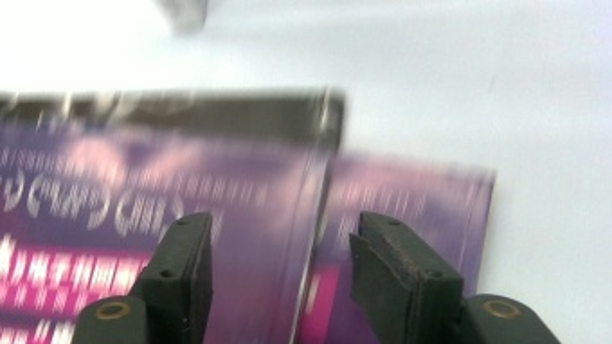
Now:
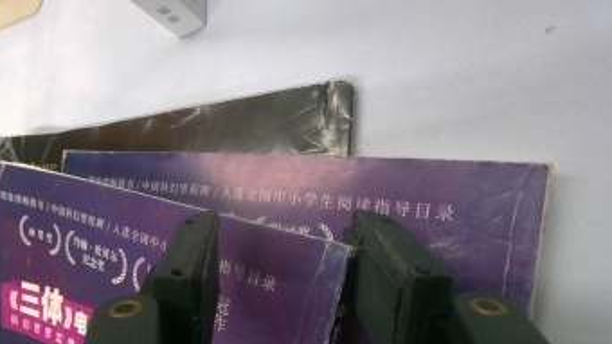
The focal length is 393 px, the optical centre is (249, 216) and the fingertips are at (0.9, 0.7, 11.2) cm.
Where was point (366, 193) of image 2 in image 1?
[355, 185]
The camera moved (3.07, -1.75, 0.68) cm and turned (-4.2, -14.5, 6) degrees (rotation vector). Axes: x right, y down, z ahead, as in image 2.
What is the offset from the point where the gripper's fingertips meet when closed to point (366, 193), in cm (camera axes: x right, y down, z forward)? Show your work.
Same point in image 1: (355, 185)
Lens distortion: small
Without the rotation = (355, 185) rotated by (4.2, 14.5, -6) degrees = (468, 133)
Shift in x = 468 - 366 = 102 px
Pixels from centre = 468 - 249 = 219 px
Depth = (focal length * move right - pixels from centre * move ahead) / shift = (393 * 3.07 - 219 * 0.68) / 102 = (1206.51 - 148.92) / 102 = 1057.59 / 102 = 10.4 cm
Right of the camera = (x - centre x) * depth / focal length = (366 - 249) * 10.4 / 393 = 3.1 cm
Down from the camera = (y - centre y) * depth / focal length = (193 - 216) * 10.4 / 393 = -0.6 cm
From the fingertips = (right, down, depth) - fingertips = (3.1, -0.6, 10.4) - (0.9, 0.7, 11.2) = (2.2, -1.3, -0.8) cm
Would the fingertips close on that exact spot? maybe
